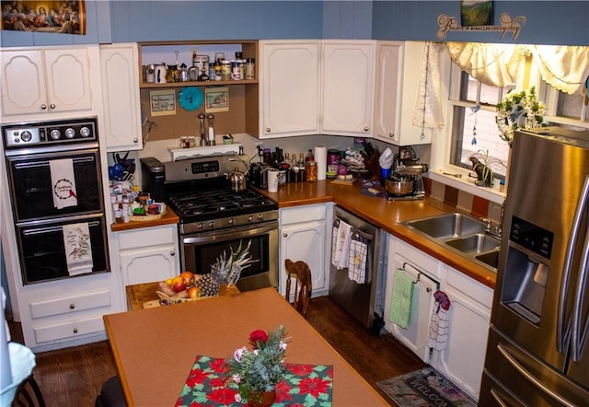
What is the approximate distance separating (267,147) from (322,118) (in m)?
0.58

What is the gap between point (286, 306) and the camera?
2799 mm

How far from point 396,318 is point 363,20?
2.21 m

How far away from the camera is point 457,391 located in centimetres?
372

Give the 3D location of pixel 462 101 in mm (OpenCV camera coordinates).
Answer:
(1233, -746, 4395)

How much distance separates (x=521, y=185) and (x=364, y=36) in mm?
2223

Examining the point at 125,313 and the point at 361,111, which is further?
the point at 361,111

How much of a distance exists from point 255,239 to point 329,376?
2.30 meters

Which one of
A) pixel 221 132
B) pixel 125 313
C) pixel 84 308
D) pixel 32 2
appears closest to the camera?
pixel 125 313

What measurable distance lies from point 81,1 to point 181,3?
2.43ft

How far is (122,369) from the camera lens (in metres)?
2.26

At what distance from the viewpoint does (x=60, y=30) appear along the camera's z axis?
11.9 ft

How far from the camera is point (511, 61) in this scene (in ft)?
12.2

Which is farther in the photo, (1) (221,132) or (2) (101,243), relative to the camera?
(1) (221,132)

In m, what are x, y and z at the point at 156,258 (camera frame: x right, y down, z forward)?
(-0.97, 0.39, 4.22)

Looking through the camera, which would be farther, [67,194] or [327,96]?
[327,96]

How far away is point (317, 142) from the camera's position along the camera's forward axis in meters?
5.28

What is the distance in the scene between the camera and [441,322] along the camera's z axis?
3.61 m

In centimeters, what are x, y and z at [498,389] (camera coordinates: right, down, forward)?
(105, 96, 307)

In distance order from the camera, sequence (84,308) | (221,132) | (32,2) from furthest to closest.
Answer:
1. (221,132)
2. (84,308)
3. (32,2)

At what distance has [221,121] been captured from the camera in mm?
4883

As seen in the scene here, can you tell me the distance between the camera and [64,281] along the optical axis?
13.3 feet

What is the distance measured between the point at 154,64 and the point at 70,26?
805mm
